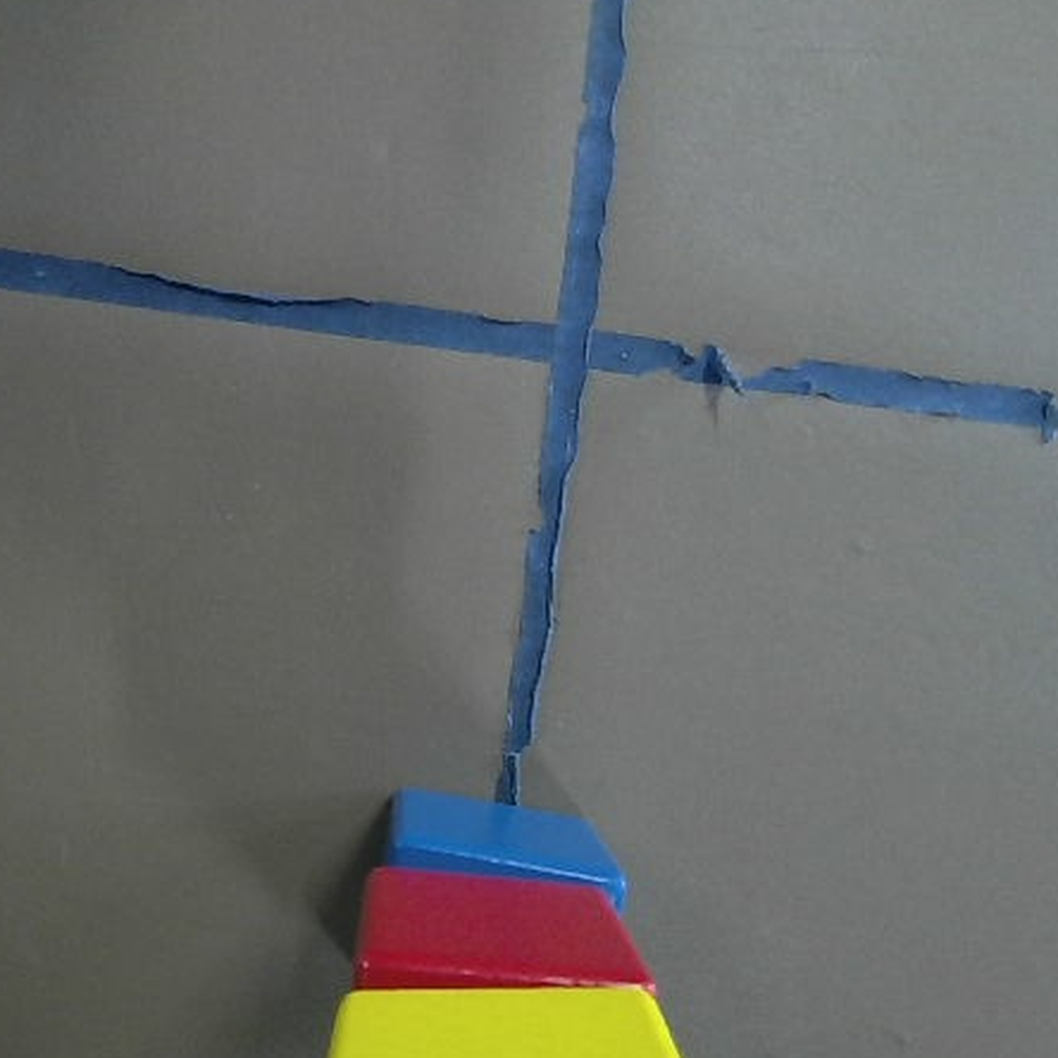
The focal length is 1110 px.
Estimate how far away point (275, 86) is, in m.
0.280
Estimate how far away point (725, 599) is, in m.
0.284
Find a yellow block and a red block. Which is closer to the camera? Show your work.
Yellow block: pixel (508, 1049), depth: about 15.1 cm
Red block: pixel (439, 930), depth: about 19.9 cm
Depths: 15.1 < 19.9
Closer to the camera: yellow block
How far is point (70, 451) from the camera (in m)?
0.278
